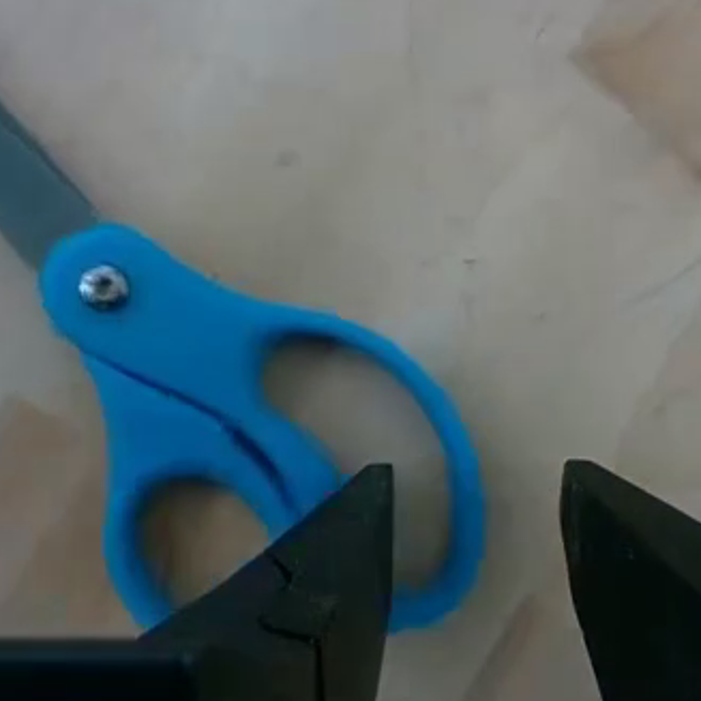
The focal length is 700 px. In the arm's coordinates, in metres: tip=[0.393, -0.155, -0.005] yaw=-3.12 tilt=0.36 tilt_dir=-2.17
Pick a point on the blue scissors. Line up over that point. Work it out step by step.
Blue scissors: pixel (174, 337)
Spot straight below the gripper: (476, 486)
Error right in the picture ≈ -0.045 m
Error up in the picture ≈ 0.024 m
Picture right, in the arm's axes = (cos(yaw), sin(yaw)) = (cos(-3.12), sin(-3.12)) = (-1.000, -0.022)
Picture up, in the arm's axes = (-sin(yaw), cos(yaw)) = (0.022, -1.000)
Move = error right × picture right + error up × picture up = -0.045 × (-1.000, -0.022) + 0.024 × (0.022, -1.000) = (0.046, -0.023) m
Goal = tip + move = (0.393, -0.155) + (0.046, -0.023) = (0.439, -0.178) m
Distance to move = √(0.046² + (-0.023)²) = 0.051 m
Lined up to begin with (within 0.02 m)? 0.051 ≥ 0.02, so no
